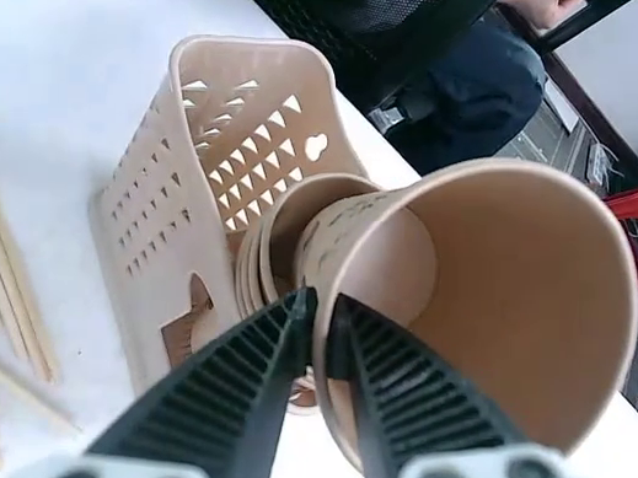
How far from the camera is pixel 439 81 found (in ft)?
2.247

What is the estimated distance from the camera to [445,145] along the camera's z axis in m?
0.767

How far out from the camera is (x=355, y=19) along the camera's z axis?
0.566 metres

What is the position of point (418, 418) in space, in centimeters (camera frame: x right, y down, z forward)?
(1.6, 2.9, 9.1)

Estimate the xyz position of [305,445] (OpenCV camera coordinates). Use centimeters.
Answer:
(-0.8, 13.1, 35.8)

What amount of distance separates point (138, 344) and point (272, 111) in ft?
0.478

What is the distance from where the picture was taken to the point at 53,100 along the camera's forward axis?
0.333m

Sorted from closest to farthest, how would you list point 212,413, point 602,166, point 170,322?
point 212,413 < point 170,322 < point 602,166

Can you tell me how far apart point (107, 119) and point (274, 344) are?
27.9cm

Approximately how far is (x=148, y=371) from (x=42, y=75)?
0.600 feet

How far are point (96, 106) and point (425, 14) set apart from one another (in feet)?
1.034

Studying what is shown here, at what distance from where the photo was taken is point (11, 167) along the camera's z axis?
0.312m

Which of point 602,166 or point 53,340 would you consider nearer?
point 53,340

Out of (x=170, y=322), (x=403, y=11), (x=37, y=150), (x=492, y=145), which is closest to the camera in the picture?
(x=170, y=322)

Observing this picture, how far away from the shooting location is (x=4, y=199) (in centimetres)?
30.6

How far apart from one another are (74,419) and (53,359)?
3.3 centimetres

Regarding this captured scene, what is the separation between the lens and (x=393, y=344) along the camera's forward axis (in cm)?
11.1

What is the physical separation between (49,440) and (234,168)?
16.7cm

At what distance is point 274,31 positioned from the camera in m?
0.436

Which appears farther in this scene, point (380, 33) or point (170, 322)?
point (380, 33)

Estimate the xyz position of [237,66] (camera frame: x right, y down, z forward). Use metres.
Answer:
(-0.036, -0.076, 0.244)

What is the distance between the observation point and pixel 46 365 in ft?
0.973

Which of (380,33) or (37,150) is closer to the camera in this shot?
(37,150)
